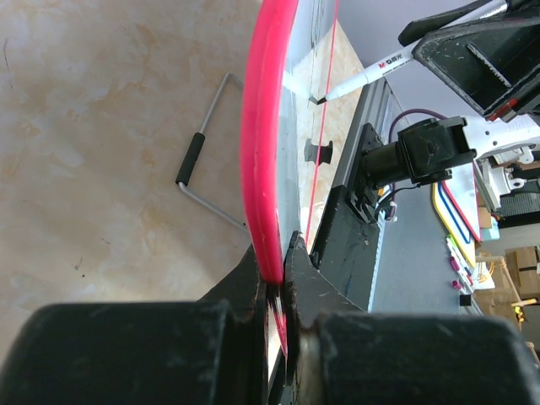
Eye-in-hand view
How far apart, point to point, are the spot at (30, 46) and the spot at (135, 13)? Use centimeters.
9.8
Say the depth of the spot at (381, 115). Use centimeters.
67.2
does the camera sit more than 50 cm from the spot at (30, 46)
No.
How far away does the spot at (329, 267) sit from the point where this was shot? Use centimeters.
40.9
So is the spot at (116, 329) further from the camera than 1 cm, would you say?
Yes.
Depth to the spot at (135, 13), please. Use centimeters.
27.8
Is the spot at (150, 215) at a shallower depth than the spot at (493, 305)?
Yes.
